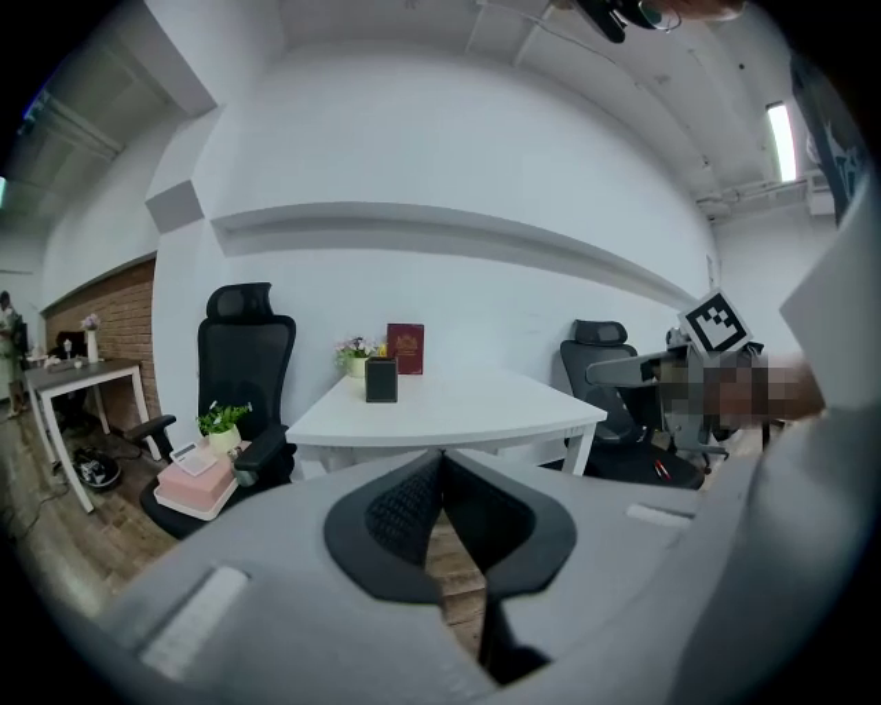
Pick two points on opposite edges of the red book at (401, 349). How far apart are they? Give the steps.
Actual size ≈ 14.9 cm
Edges: (388, 349), (423, 349)
Size in pixels = 423 - 388 = 35 px
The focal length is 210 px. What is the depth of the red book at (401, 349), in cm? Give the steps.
Distance = focal length · actual size / size in pixels = 210 · 14.9 / 35 = 89.4 cm
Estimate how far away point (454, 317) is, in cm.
100.2
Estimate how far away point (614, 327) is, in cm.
103.7
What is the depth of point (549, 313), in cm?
110.9
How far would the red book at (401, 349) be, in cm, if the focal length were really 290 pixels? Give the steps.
Distance = focal length · actual size / size in pixels = 290 · 14.9 / 35 = 123.5 cm
